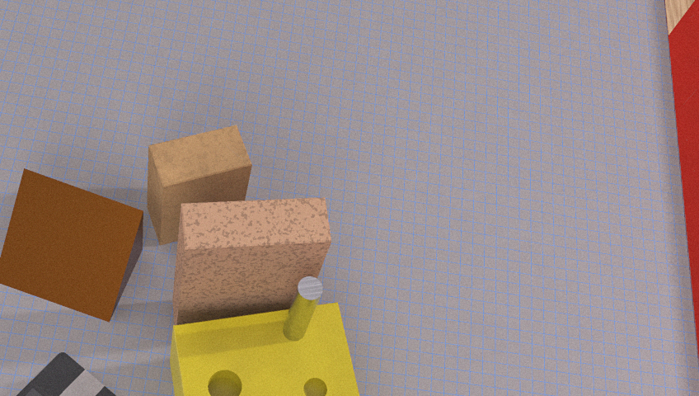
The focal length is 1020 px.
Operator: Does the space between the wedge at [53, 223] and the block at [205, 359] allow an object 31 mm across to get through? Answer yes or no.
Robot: Yes.
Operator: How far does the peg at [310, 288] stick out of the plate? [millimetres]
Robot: ~63 mm.
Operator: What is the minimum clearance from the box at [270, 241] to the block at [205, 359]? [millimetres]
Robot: ~8 mm.
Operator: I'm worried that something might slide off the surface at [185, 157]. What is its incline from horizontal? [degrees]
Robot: ~0 degrees.
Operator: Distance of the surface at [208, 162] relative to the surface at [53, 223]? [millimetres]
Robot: ~104 mm.
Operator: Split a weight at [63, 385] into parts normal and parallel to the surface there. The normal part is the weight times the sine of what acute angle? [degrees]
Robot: ~90 degrees.
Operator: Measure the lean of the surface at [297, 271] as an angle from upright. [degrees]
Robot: ~0 degrees.
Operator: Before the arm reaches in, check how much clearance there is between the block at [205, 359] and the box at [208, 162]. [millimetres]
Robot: ~79 mm.
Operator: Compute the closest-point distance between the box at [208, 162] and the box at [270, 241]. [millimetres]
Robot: ~39 mm.
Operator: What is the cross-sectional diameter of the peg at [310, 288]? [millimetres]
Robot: ~13 mm.
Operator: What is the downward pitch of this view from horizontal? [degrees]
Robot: ~60 degrees.
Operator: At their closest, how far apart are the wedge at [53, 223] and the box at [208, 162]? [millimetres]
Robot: ~11 mm.
